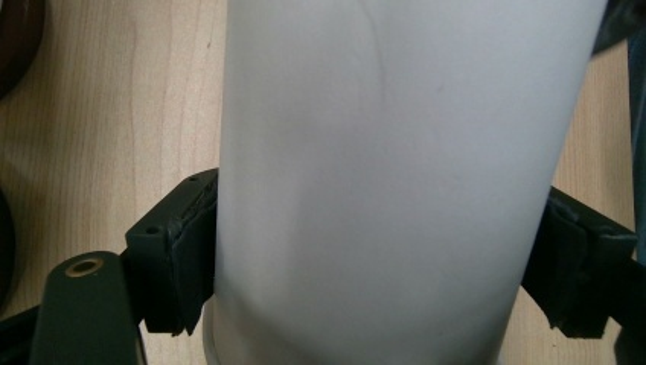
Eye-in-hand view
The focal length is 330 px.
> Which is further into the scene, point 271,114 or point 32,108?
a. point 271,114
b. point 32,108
b. point 32,108
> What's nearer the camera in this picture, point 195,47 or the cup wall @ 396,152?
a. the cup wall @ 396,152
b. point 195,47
a. the cup wall @ 396,152
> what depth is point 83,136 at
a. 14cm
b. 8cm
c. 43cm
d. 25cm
a. 14cm
